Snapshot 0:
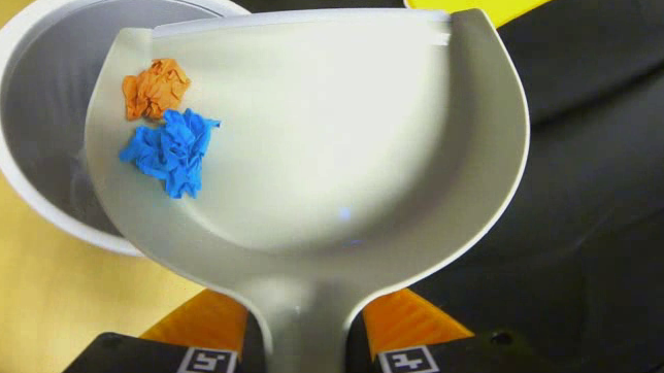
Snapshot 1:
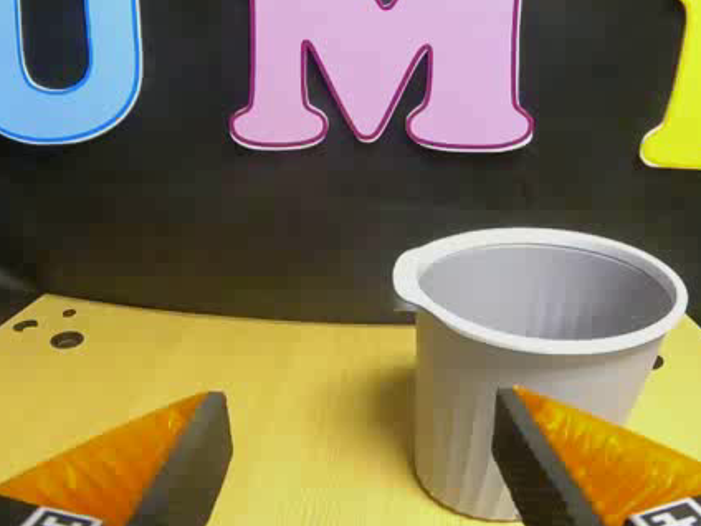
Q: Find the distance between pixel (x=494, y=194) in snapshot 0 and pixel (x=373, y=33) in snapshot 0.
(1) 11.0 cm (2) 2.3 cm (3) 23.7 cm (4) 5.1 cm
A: 1
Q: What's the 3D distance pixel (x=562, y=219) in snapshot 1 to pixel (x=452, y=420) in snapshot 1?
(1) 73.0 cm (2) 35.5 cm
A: 2
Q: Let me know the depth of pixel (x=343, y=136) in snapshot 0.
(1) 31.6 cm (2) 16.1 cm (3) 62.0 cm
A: 2
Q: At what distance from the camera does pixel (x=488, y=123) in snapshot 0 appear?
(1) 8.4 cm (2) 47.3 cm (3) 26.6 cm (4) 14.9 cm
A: 4
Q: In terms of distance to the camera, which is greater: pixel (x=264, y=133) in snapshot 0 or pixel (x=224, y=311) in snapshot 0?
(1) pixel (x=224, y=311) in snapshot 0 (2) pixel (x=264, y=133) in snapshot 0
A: 2
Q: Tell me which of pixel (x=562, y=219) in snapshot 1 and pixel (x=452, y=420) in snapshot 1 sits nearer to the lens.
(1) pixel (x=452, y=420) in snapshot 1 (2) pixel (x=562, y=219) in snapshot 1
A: 1
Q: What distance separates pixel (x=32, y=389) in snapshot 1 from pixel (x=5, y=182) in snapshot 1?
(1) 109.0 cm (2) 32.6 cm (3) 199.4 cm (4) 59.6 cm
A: 2
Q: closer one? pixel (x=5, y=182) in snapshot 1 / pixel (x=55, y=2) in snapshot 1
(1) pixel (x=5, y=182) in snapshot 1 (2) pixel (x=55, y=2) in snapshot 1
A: 2
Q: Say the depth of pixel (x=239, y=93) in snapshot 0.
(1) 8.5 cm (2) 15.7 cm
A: 2
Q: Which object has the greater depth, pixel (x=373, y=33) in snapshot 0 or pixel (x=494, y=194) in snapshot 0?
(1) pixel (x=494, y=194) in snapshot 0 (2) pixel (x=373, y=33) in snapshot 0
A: 2
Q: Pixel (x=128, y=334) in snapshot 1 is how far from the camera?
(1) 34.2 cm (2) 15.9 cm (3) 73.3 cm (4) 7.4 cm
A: 3
